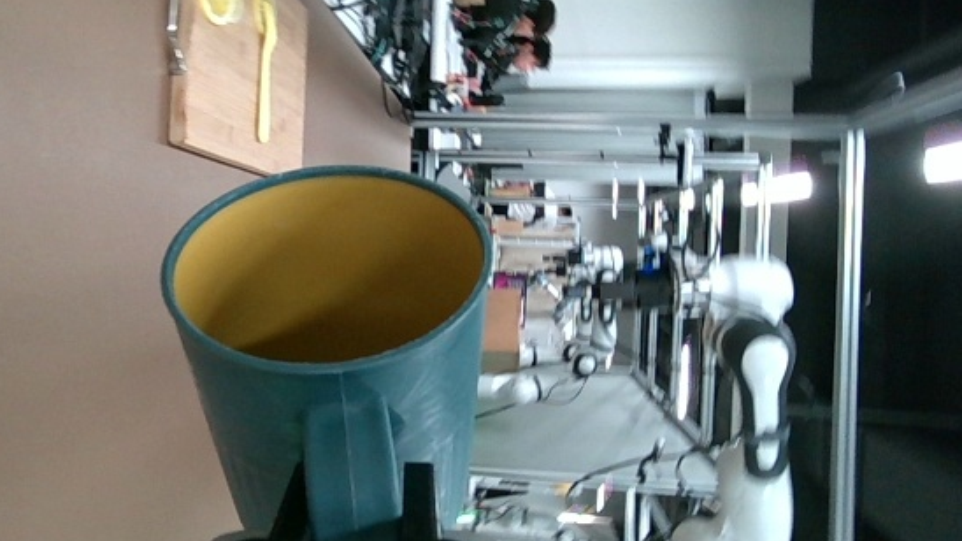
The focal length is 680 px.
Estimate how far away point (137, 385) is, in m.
0.569
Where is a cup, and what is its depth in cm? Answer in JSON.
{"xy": [323, 288], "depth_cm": 20.3}
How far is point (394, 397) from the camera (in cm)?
14.5
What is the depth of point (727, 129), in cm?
168.2
